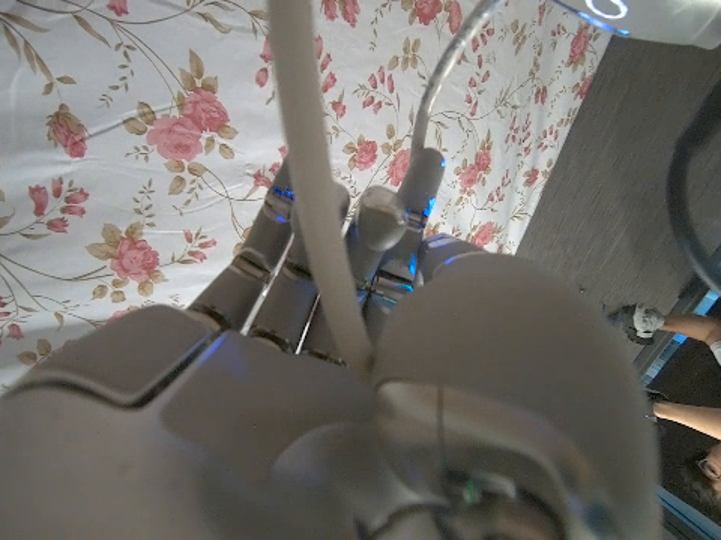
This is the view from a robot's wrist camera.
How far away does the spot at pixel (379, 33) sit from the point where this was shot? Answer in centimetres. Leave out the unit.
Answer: 51.4
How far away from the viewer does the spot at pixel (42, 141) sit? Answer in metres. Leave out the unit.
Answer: 0.337
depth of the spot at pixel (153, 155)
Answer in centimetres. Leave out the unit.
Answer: 40.2
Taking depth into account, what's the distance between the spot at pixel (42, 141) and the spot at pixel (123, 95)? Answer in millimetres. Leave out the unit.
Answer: 96
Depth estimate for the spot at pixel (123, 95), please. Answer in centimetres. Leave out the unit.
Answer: 36.3
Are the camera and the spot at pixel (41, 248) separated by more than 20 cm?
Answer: yes
